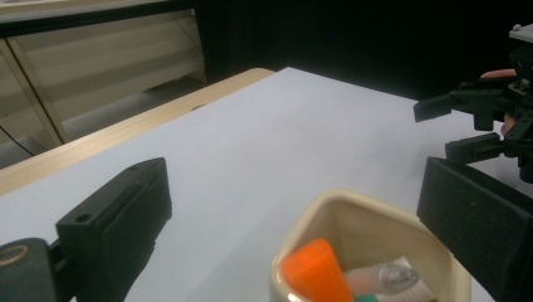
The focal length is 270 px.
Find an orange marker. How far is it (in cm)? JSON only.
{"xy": [312, 271], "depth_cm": 12.1}
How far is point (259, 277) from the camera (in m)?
0.236
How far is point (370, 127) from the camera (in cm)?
43.5
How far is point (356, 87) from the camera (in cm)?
56.3
